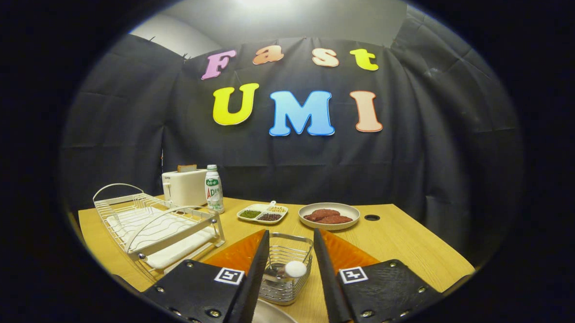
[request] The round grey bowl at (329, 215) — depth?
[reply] 18.9 inches
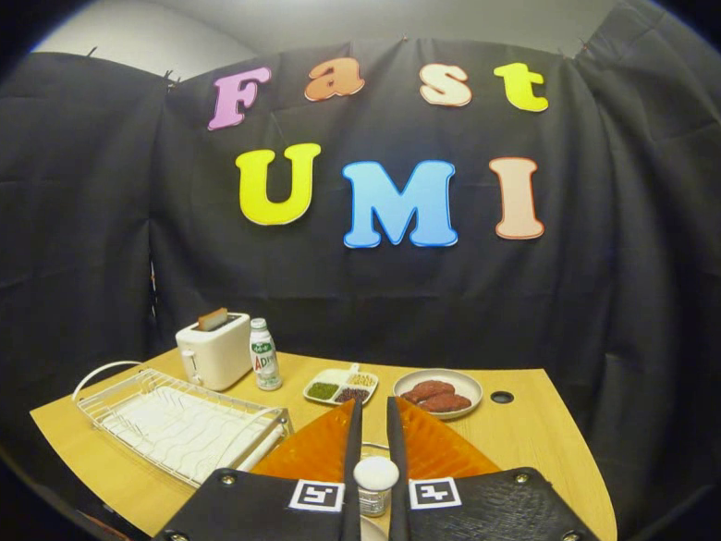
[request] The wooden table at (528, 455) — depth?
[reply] 14.3 inches
